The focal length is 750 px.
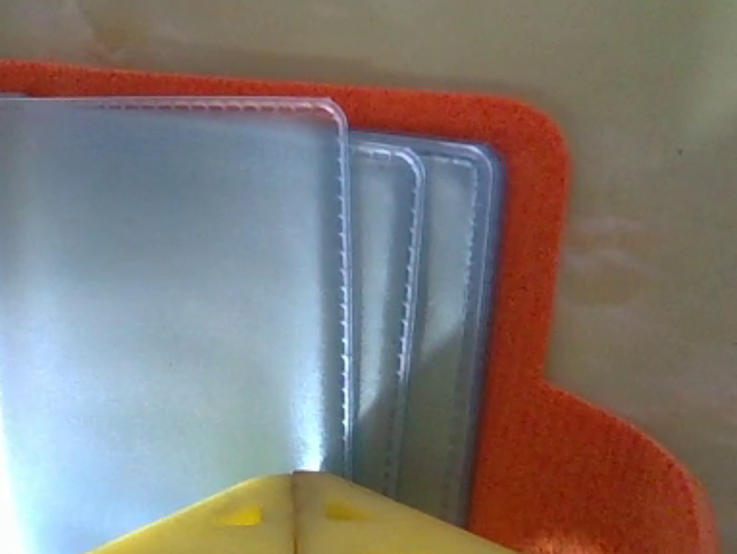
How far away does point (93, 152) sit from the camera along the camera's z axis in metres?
0.090

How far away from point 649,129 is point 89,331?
71 millimetres

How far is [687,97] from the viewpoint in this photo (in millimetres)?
73

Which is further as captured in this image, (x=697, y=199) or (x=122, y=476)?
(x=122, y=476)

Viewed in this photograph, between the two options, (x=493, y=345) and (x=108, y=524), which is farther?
(x=108, y=524)

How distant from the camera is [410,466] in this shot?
9.1 centimetres

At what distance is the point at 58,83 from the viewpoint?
96 mm

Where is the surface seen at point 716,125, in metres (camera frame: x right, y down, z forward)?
(0.032, -0.014, 0.073)

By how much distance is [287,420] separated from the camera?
9.3 centimetres

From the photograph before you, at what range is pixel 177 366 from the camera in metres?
0.095

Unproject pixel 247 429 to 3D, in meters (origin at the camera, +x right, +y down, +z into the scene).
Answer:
(-0.015, 0.019, 0.095)

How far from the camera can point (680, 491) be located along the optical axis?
0.082 metres

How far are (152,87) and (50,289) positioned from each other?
0.101ft

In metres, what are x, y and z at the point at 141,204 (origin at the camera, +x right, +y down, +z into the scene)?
(-0.028, -0.009, 0.090)

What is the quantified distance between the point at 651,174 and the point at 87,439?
0.260 ft

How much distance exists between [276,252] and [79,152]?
2.9 cm

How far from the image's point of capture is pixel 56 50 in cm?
9.8

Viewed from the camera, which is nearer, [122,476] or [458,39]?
[458,39]

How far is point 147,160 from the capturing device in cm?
8.8

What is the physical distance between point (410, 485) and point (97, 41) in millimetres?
70

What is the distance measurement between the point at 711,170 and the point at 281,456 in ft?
0.190
